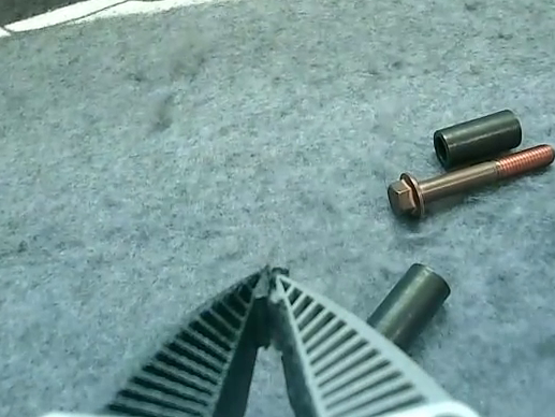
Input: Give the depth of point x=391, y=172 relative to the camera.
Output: 22.5 cm
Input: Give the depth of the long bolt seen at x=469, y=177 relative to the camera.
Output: 20.5 cm
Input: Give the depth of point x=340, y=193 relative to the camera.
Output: 22.4 cm
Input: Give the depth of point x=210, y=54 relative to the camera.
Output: 29.5 cm
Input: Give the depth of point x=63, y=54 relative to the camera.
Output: 32.3 cm
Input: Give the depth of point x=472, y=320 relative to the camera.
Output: 18.2 cm
